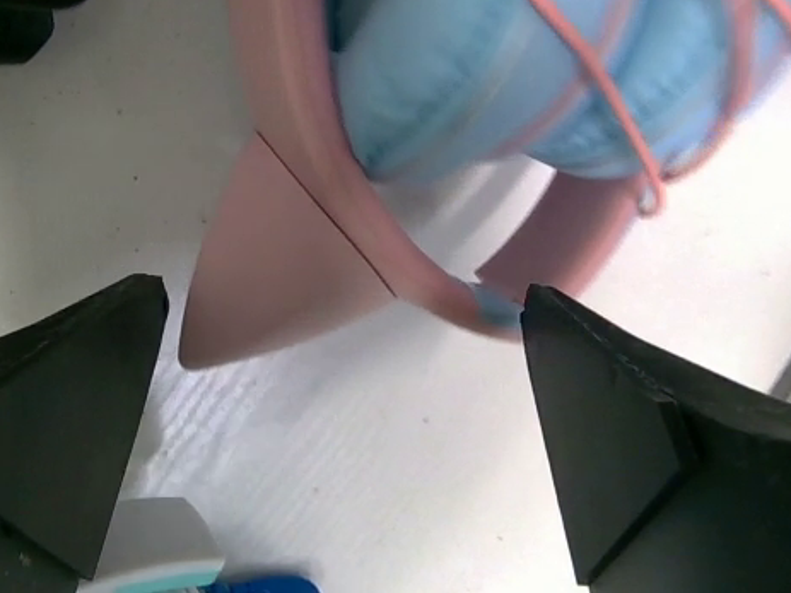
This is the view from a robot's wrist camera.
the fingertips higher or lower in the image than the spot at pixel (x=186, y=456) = higher
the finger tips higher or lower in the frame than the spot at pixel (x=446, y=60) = lower
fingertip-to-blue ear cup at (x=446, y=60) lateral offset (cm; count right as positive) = +1.9
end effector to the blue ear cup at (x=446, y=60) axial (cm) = 0.8
